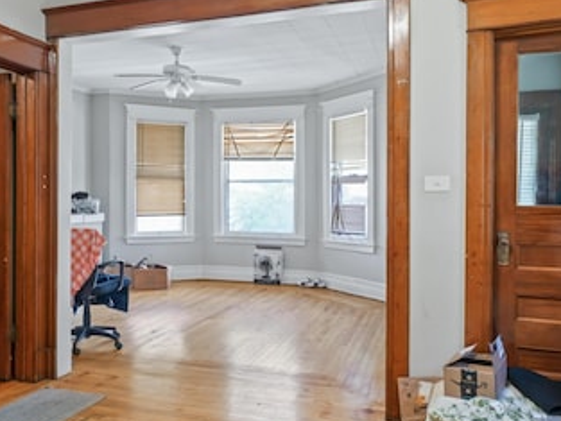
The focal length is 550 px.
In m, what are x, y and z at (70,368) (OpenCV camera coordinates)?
(-1.52, 1.13, 3.90)

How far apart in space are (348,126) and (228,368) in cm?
406

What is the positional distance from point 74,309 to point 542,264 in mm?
3290

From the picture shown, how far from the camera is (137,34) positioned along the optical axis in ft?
12.1

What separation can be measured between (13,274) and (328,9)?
2717 mm

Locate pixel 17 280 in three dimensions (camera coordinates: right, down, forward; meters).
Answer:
(-1.82, 0.48, 3.69)

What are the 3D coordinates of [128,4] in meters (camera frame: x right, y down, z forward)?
(-1.01, -1.36, 3.56)

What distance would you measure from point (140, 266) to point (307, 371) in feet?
12.7

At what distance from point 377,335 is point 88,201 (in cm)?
401

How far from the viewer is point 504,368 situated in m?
2.57

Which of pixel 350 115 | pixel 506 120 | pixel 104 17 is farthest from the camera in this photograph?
pixel 350 115

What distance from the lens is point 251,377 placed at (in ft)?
12.6

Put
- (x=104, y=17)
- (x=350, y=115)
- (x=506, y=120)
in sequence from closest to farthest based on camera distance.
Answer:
(x=506, y=120)
(x=104, y=17)
(x=350, y=115)

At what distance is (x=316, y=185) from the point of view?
7.62 m

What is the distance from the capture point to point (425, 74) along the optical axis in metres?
3.05

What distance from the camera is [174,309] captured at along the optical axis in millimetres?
6047

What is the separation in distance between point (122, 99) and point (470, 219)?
574 cm

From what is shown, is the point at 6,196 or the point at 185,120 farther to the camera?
the point at 185,120

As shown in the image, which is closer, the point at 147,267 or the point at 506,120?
the point at 506,120

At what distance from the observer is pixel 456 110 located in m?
3.02

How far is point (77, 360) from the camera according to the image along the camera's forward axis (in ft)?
13.6

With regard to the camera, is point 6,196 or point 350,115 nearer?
point 6,196

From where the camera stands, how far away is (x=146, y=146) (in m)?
7.72
